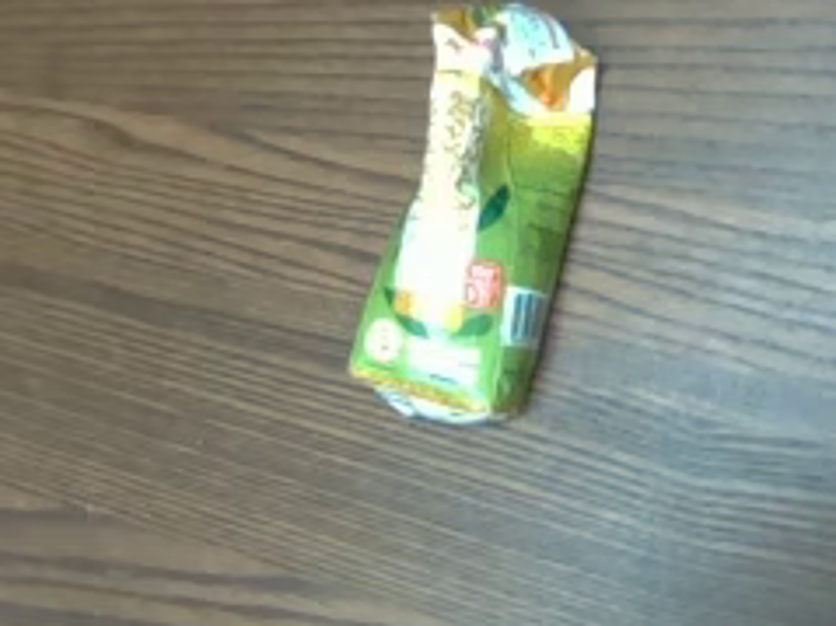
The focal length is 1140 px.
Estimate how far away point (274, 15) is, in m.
0.46
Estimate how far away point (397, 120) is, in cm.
43.4
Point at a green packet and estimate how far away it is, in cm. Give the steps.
Location: (449, 333)
Opposite edges: (430, 416), (531, 9)
Size in the image = √((531 - 430)² + (416 - 9)²) = 419 px
Real size ≈ 14.1 cm
Depth = focal length × real size / size in the image = 1140 × 14.1 / 419 = 38.4 cm
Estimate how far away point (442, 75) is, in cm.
37.0
